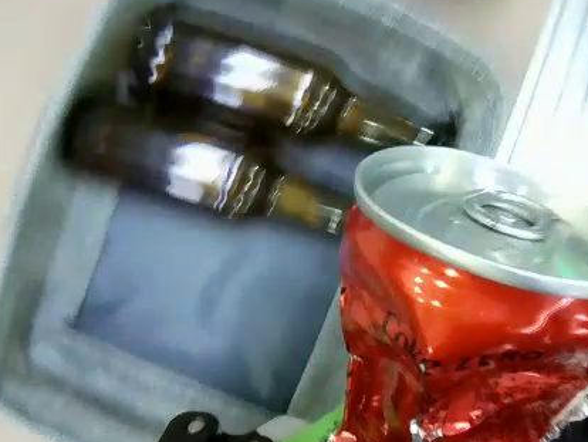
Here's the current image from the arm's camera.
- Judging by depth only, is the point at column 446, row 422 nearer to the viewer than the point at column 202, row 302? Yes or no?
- yes
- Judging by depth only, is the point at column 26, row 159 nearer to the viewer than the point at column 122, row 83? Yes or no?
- no
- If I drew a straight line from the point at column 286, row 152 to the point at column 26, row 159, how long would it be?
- Looks like 18.0cm.
